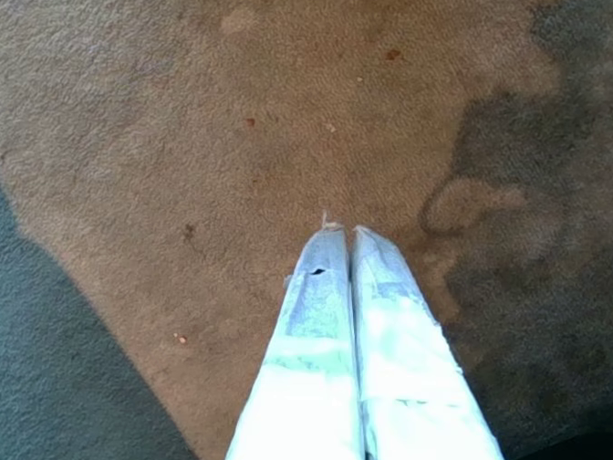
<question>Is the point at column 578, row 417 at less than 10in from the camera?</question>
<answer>No</answer>
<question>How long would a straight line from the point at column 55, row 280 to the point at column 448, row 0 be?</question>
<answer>15.7in</answer>
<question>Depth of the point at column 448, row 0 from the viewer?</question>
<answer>18.5in</answer>
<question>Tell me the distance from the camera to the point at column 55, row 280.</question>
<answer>20.1in</answer>
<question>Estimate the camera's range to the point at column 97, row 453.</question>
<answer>21.2in</answer>
